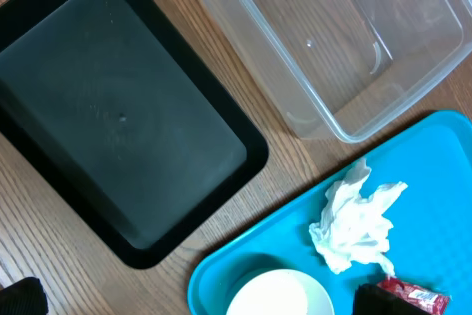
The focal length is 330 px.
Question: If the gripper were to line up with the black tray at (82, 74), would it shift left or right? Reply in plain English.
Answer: For alignment with the black tray at (82, 74), the direction of travel is left.

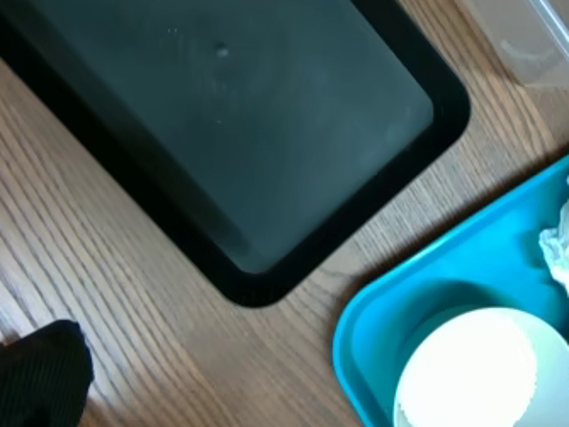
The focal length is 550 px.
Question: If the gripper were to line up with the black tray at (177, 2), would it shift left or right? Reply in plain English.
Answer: For alignment with the black tray at (177, 2), the direction of travel is left.

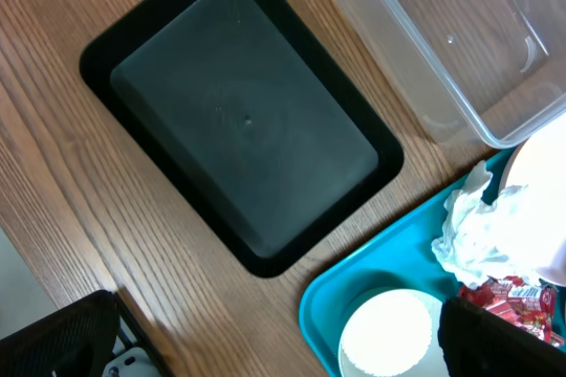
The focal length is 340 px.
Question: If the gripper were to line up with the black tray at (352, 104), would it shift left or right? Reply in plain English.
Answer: For alignment with the black tray at (352, 104), the direction of travel is right.

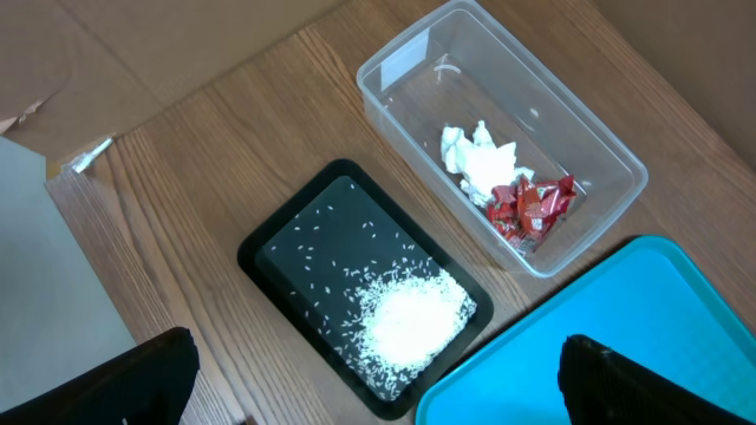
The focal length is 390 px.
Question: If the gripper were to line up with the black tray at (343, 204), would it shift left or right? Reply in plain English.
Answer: For alignment with the black tray at (343, 204), the direction of travel is left.

